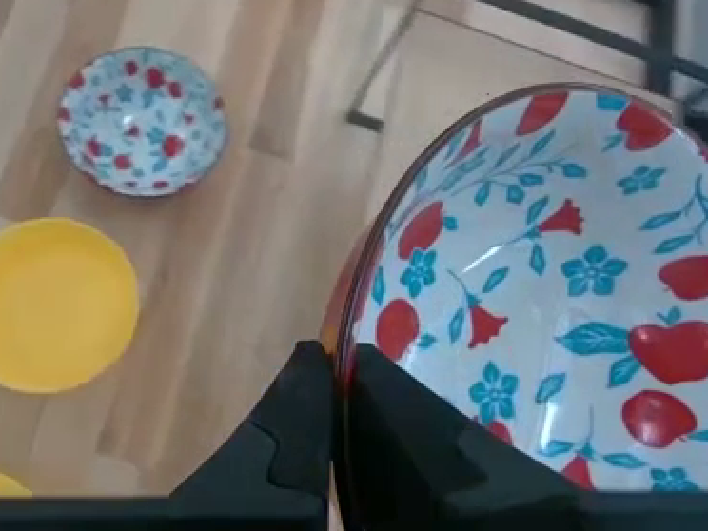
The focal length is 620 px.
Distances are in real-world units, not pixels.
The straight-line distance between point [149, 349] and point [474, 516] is 42.7 centimetres.
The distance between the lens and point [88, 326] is 43.4 centimetres.
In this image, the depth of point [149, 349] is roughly 44.7 centimetres.
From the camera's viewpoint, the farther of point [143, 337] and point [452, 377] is point [143, 337].
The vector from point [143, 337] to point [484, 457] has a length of 41.8 centimetres.
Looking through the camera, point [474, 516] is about 5.4 centimetres away.
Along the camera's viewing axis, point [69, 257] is 43.4 centimetres out.
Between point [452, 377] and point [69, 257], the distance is 36.1 centimetres.
